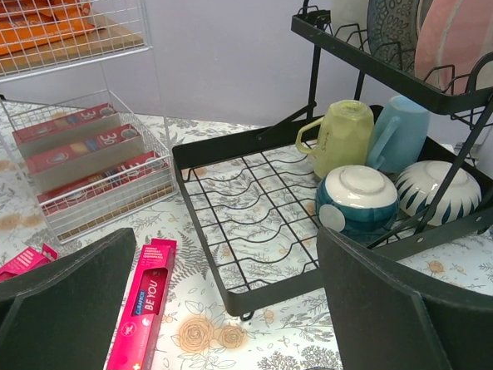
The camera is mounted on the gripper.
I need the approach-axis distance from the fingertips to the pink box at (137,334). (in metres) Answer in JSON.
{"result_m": 0.024}
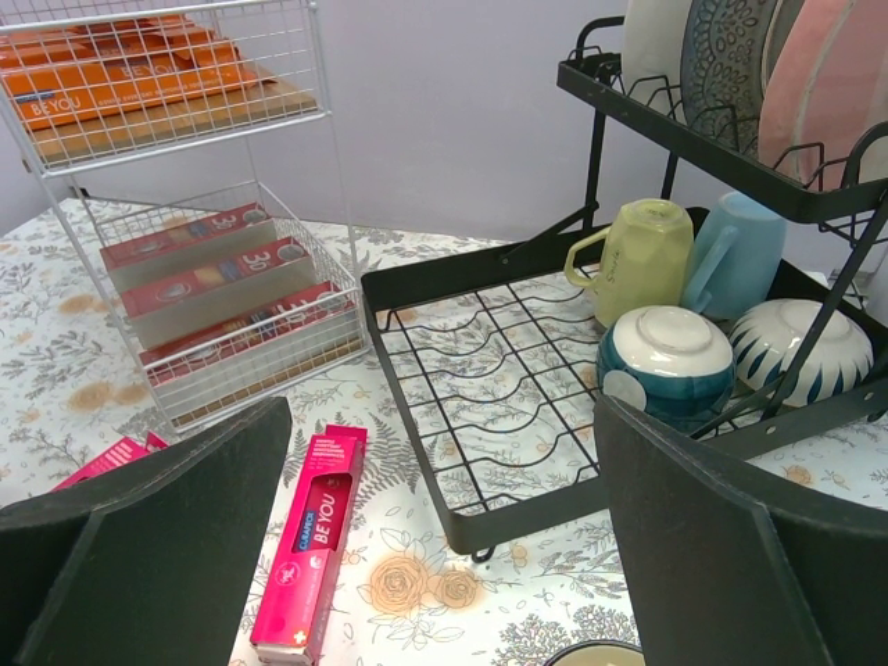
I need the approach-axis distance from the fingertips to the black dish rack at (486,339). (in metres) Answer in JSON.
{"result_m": 0.275}
